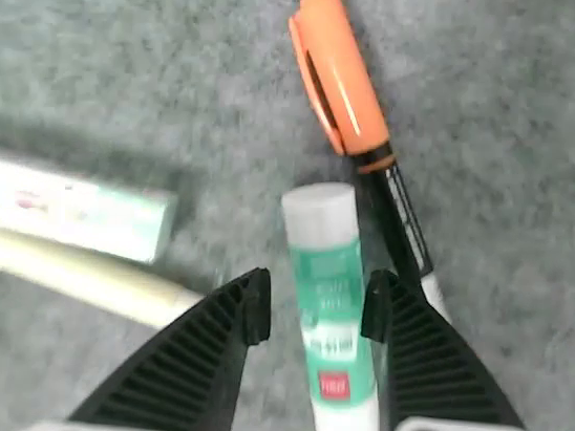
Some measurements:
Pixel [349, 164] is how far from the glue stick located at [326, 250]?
0.029 m

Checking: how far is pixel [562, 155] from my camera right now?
0.134 m

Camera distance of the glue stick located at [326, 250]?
0.121 m

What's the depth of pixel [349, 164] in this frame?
0.136 m

